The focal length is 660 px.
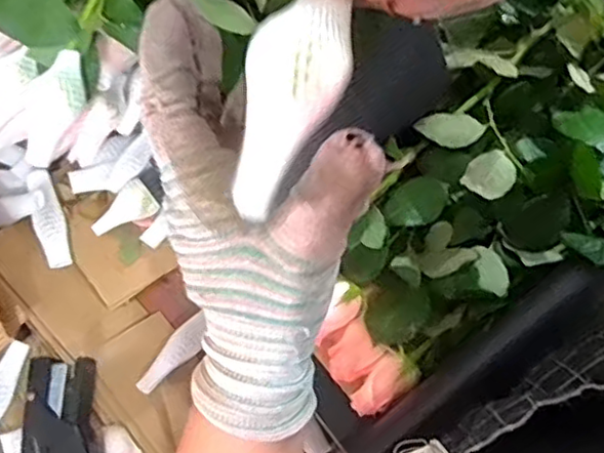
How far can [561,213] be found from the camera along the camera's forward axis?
1.555ft

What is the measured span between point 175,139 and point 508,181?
0.907 ft

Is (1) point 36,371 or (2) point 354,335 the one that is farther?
(1) point 36,371

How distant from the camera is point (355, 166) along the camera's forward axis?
213 millimetres

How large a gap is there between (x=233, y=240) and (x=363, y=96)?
11.37 inches

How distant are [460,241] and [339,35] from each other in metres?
0.281

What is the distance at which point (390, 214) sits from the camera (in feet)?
1.549

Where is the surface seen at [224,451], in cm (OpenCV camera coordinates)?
(-3.4, 9.7, 28.3)

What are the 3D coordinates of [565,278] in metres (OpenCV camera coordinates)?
(0.168, 0.033, 0.425)

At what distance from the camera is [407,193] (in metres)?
0.474

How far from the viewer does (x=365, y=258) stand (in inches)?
18.45

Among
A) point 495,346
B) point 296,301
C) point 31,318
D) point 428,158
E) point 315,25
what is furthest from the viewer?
point 31,318

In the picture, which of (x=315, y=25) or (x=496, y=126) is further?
(x=496, y=126)

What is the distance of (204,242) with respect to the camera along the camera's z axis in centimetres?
24.8

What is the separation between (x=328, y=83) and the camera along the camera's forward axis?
0.223m

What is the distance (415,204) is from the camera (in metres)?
0.469

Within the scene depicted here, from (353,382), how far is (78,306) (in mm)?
249

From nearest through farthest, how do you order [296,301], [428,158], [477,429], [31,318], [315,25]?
[315,25], [296,301], [477,429], [428,158], [31,318]

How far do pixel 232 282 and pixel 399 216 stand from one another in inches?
9.59

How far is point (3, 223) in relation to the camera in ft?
1.927

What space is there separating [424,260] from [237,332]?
0.832 feet

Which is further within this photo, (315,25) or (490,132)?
(490,132)

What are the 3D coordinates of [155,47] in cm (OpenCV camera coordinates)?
(-5.4, -6.6, 24.6)
